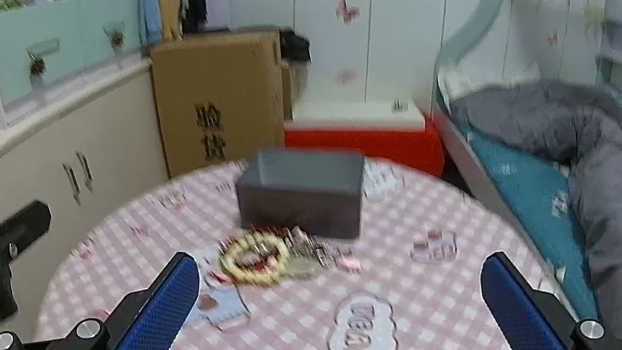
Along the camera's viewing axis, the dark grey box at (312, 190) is 38cm out.
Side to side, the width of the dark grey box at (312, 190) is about 14cm.
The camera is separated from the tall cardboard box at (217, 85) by 117cm.
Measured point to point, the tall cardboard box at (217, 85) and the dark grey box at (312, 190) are 93cm apart.
